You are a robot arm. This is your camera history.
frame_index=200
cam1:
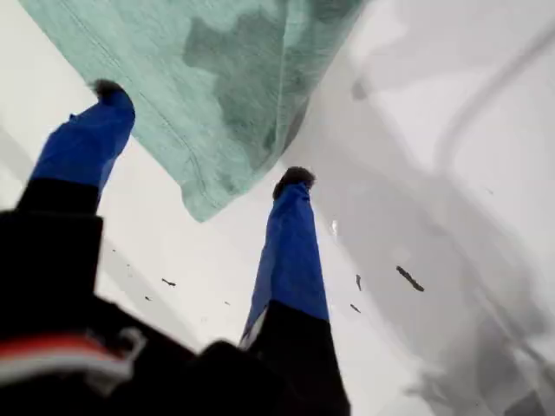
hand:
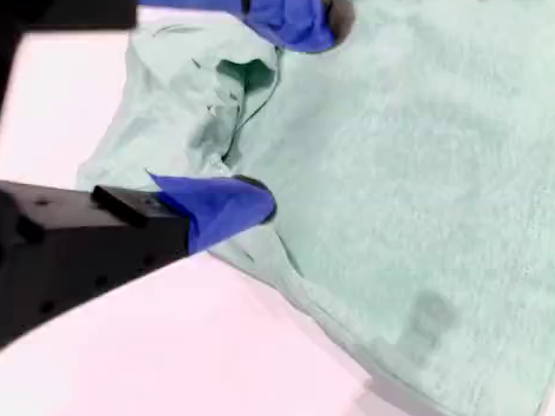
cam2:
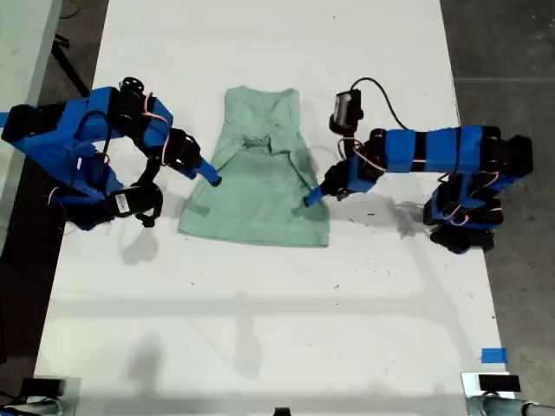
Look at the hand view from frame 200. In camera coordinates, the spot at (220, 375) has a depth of 24 centimeters.
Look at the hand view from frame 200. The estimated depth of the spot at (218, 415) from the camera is 23 centimeters.
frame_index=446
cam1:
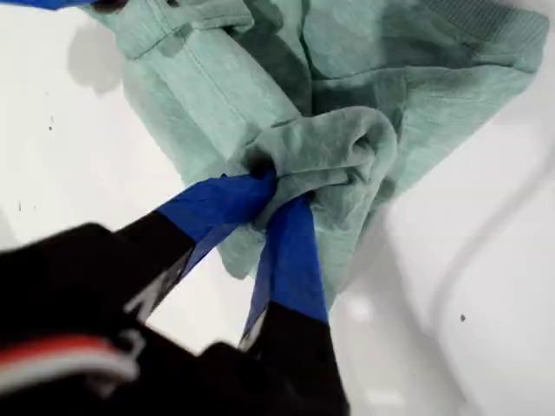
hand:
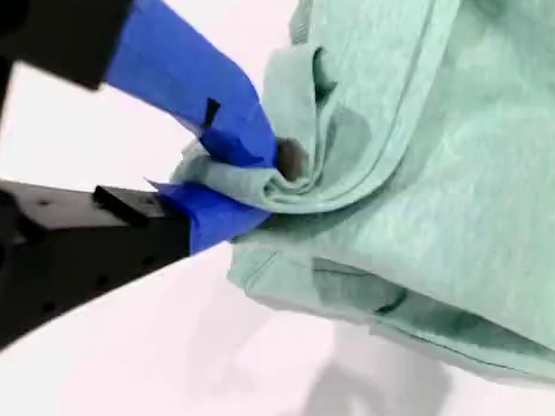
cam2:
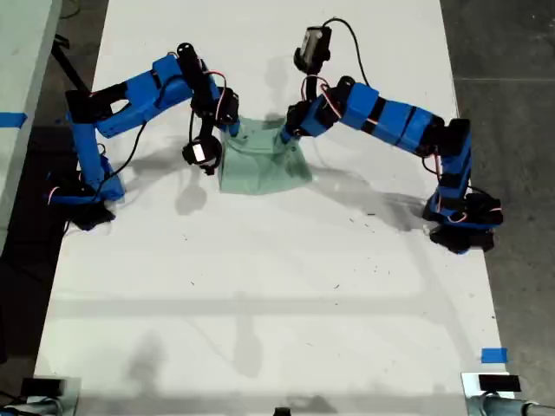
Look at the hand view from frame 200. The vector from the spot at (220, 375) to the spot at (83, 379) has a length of 10 centimeters.
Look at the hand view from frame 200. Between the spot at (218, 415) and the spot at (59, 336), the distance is 13 centimeters.
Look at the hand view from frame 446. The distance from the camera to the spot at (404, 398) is 15 centimeters.
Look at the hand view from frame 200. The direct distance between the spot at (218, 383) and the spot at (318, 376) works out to 5 centimeters.
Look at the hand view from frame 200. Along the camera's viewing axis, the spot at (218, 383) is 24 centimeters out.
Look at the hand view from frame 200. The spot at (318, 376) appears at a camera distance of 21 centimeters.
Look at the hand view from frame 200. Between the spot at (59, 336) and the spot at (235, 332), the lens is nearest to the spot at (235, 332).
